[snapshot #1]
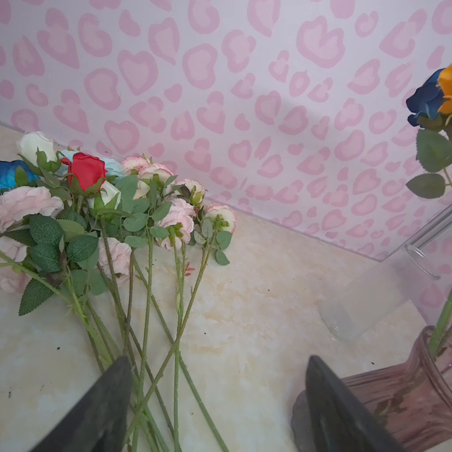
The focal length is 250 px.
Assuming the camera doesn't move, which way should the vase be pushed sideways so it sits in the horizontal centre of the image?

Left.

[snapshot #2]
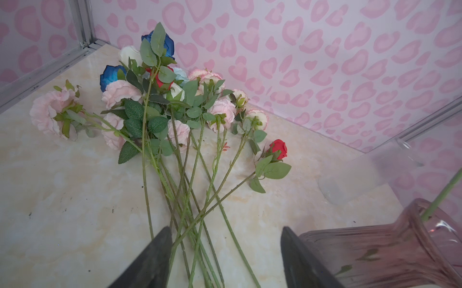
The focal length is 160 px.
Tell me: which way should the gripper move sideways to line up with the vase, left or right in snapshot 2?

Right.

